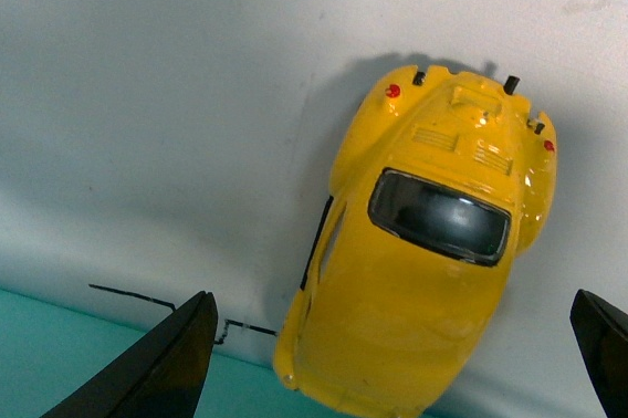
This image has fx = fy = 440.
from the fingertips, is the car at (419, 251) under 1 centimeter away no
